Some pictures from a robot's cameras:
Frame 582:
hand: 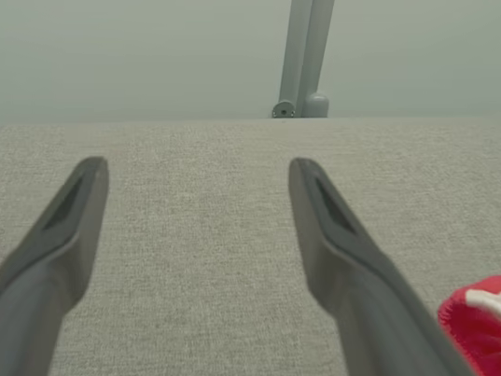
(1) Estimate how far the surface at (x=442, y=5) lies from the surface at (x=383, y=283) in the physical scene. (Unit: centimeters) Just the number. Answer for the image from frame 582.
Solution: 74.0
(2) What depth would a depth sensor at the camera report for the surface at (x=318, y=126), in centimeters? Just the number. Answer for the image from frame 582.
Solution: 40.8
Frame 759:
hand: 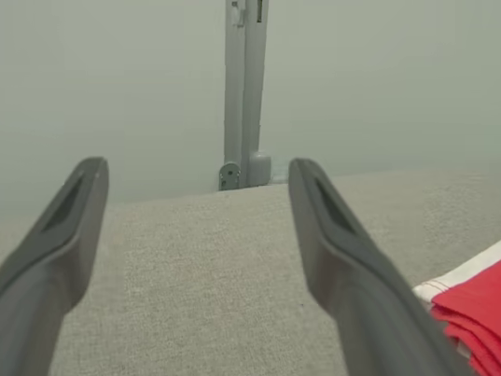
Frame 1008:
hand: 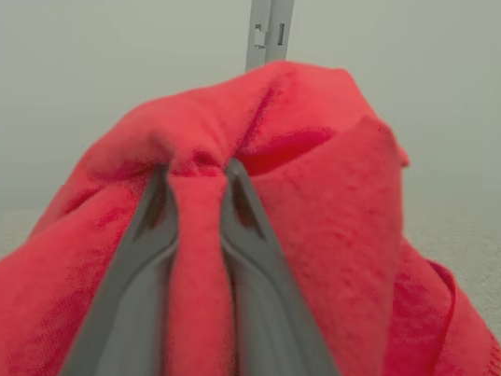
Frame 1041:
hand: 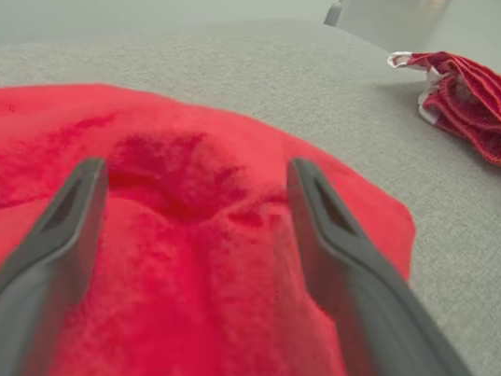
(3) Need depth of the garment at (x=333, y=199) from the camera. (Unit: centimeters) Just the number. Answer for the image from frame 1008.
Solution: 9.8
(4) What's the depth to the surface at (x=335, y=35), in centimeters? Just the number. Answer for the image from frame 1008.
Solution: 74.8
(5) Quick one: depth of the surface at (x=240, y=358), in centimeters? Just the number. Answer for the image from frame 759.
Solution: 27.7
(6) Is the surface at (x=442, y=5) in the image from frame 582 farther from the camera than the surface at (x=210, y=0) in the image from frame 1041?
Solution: No.
